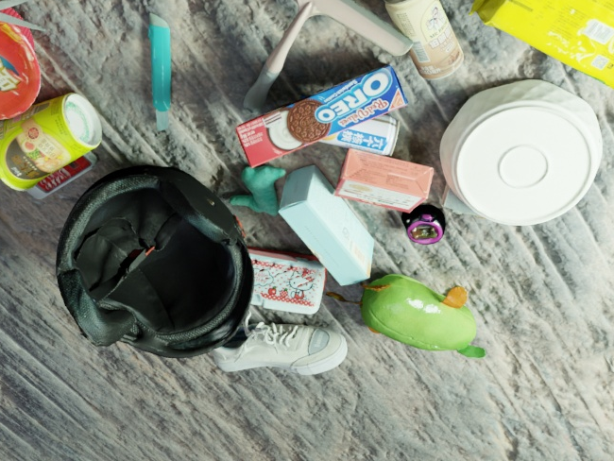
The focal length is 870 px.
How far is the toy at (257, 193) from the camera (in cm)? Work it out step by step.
Edges: (227, 199), (278, 210)
True size parallel to the image plane ≈ 7.4 cm
Apparent size = √((278 - 227)² + (210 - 199)²) = 52 px
Distance = focal length · true size / apparent size = 870 · 7.4 / 52 = 123.8 cm
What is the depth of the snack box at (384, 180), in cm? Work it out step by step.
Edges: (341, 171), (429, 192)
True size parallel to the image plane ≈ 12.1 cm
Apparent size = √((429 - 341)² + (192 - 171)²) = 90 px
Distance = focal length · true size / apparent size = 870 · 12.1 / 90 = 117.0 cm
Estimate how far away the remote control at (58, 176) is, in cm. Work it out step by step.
Edges: (31, 196), (96, 156)
True size parallel to the image plane ≈ 11.0 cm
Apparent size = √((96 - 31)² + (196 - 156)²) = 76 px
Distance = focal length · true size / apparent size = 870 · 11.0 / 76 = 125.9 cm
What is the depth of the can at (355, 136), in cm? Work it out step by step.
Edges: (319, 140), (393, 154)
True size parallel to the image plane ≈ 9.6 cm
Apparent size = √((393 - 319)² + (154 - 140)²) = 75 px
Distance = focal length · true size / apparent size = 870 · 9.6 / 75 = 111.4 cm
